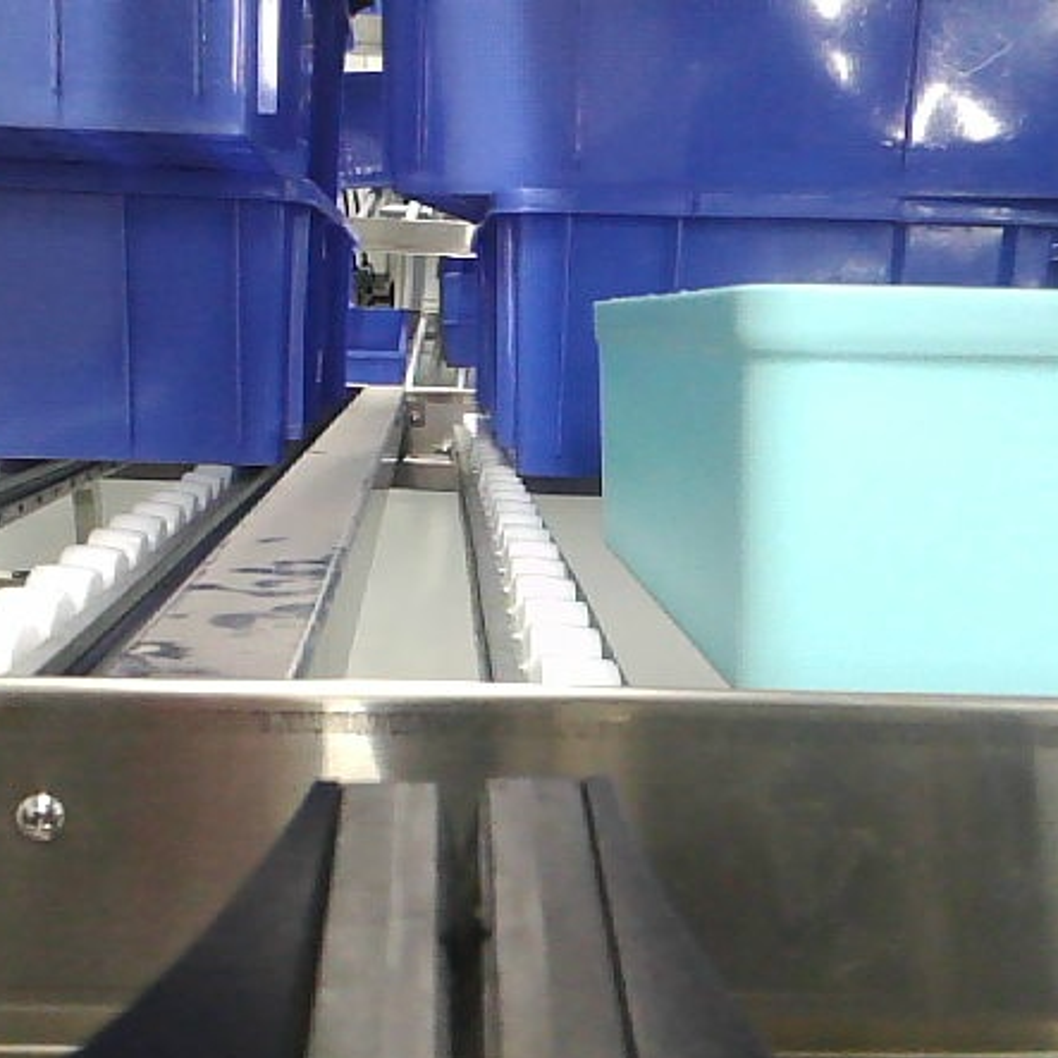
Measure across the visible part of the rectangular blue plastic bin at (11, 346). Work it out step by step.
True size ≈ 16.5 cm
Opposite edges: (8, 455), (17, 166)
Size in pixels = √((17 − 8)² + (455 − 166)²) = 289 px
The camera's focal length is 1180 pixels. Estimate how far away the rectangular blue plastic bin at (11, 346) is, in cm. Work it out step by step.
Depth = focal length × true size / size in pixels = 1180 × 16.5 / 289 = 67.4 cm
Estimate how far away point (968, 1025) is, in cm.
24.0
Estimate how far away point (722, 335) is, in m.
0.309
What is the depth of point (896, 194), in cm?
65.0
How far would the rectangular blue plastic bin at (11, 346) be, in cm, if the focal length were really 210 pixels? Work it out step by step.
Depth = focal length × true size / size in pixels = 210 × 16.5 / 289 = 12.0 cm
